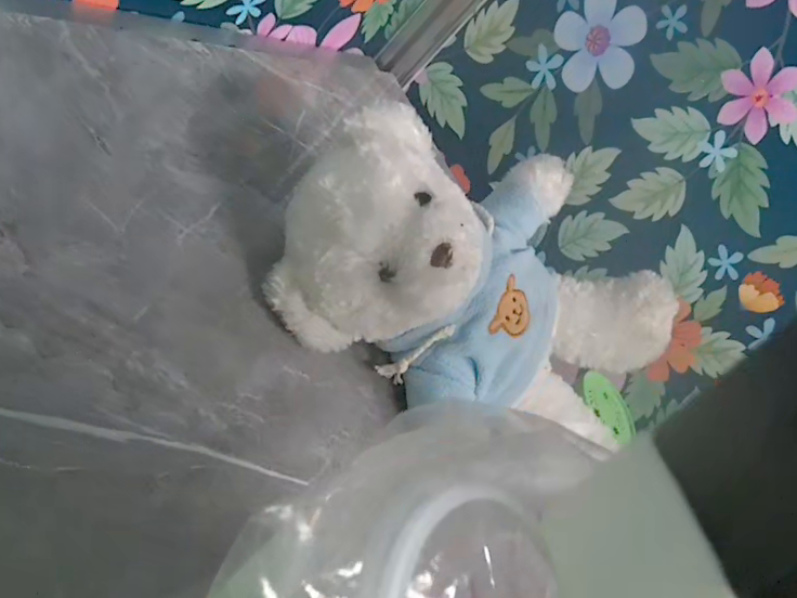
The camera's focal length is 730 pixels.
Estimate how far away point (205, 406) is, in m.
0.372
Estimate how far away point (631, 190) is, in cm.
70.5
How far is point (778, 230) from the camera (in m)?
0.651
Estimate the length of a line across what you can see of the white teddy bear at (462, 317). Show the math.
True size ≈ 17.0 cm
Endpoints: (435, 399), (513, 167)
Apparent size = sqrt((513 - 435)^2 + (399 - 167)^2) = 245 px
